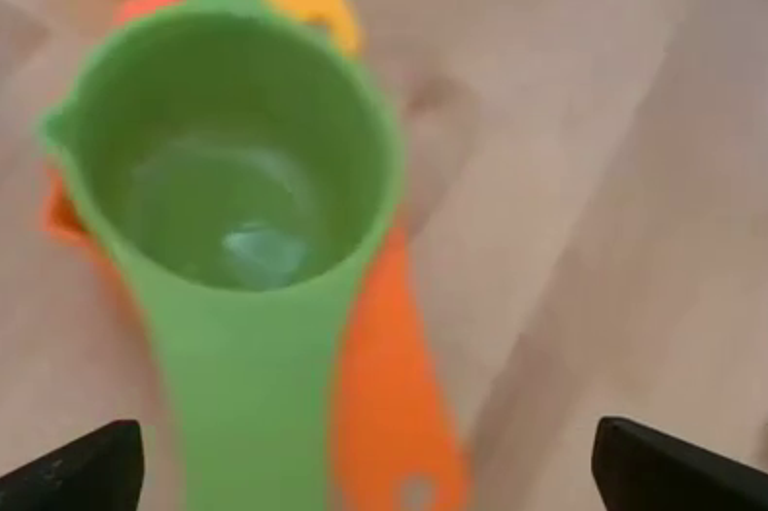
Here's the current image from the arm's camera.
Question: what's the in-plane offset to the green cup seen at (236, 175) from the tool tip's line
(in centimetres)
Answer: Move 3.5 cm left and 3.9 cm up.

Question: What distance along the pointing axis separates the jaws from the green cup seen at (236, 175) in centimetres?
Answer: Approximately 10.2 cm.

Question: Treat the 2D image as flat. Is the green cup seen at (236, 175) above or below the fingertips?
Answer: The green cup seen at (236, 175) appears above the fingertips in the 2D image.

